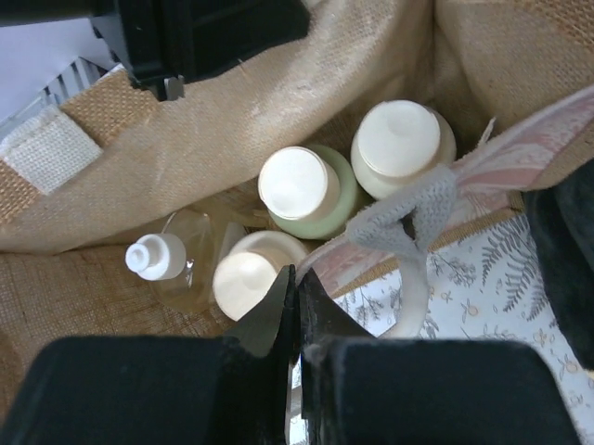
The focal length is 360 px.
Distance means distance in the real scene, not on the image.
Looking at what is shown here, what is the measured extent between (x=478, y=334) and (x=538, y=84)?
250mm

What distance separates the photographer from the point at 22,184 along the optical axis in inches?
7.14

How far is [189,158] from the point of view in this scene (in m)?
0.22

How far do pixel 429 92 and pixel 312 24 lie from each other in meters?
0.14

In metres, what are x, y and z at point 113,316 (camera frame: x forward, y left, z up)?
(0.262, 0.135, -0.065)

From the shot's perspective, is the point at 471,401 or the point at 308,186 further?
the point at 308,186

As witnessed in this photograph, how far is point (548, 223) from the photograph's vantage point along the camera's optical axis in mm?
240

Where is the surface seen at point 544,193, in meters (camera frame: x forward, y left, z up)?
(0.238, -0.161, 0.022)

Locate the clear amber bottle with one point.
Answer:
(174,264)

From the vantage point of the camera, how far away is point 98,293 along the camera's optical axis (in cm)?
26.0

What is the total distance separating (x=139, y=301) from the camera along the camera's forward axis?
11.20 inches

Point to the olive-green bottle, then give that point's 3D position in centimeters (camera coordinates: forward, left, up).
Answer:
[302,192], at (22.8, -0.1, 2.1)

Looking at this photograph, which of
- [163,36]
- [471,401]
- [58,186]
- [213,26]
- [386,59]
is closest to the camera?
[471,401]

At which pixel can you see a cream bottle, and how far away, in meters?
(403, 139), 0.204 meters

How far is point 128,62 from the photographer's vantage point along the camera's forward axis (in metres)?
0.12

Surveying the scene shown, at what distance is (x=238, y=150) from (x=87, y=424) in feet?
0.71

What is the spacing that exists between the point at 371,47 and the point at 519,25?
77 mm

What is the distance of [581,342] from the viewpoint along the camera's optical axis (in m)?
0.24

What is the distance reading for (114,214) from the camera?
229 mm

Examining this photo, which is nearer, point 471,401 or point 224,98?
point 471,401
